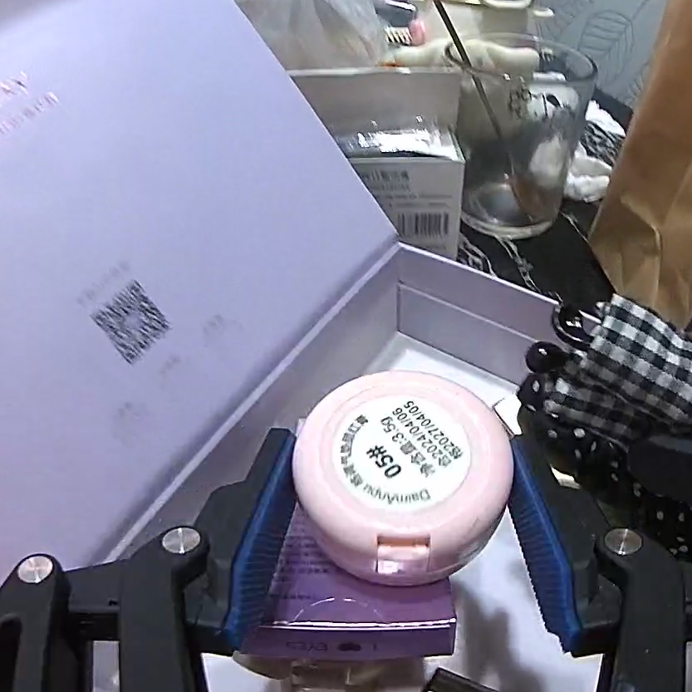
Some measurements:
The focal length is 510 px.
**Question:** Suppose the photo fades out column by column, beginning on the left. Is the lid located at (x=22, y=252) gone before the middle of the picture?
**Answer:** yes

**Question:** If the arm swaps the places of the lid and the round pink compact, which way does the lid travel in the image, left or right?
**Answer:** right

**Question:** Trimming the picture strip by strip from its top, does the lid survive longer than the round pink compact?
**Answer:** no

